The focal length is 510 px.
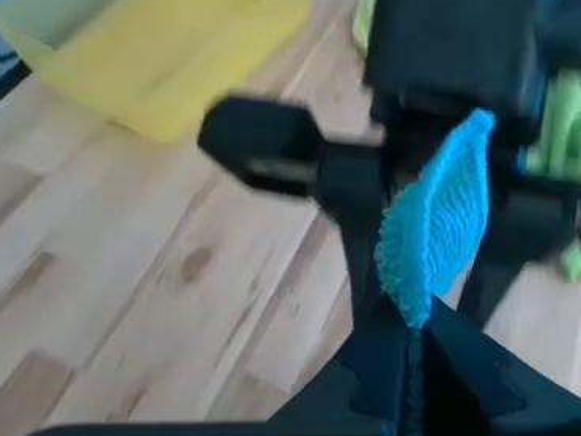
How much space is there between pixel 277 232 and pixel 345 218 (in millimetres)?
216

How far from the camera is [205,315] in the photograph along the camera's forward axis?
1.251 ft

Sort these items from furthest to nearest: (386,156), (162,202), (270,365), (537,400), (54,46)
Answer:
1. (54,46)
2. (162,202)
3. (270,365)
4. (386,156)
5. (537,400)

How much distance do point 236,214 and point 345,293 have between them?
0.113 m

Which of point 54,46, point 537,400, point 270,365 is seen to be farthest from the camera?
point 54,46

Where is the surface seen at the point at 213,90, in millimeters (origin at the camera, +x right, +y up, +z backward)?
(-69, 118, -489)

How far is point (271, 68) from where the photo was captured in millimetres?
522

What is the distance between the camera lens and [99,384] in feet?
1.174

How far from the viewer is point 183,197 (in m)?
0.441

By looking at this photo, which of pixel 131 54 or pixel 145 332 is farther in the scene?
pixel 131 54

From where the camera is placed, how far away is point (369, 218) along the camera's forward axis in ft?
0.654

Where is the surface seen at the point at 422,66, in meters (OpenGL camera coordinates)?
(0.046, 0.053, -0.174)

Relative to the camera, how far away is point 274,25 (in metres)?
0.520

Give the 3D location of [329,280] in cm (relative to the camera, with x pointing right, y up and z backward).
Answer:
(3.1, -4.8, -39.1)

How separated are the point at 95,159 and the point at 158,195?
0.071 m

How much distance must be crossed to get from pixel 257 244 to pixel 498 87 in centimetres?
27.0

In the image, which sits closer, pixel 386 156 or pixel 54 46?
pixel 386 156

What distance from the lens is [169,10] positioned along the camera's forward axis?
570 millimetres

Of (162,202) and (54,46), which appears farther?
(54,46)

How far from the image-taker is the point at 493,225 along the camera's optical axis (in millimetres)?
187

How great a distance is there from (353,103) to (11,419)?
368mm

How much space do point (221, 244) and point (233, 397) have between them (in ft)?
0.395

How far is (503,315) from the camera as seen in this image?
0.366 metres
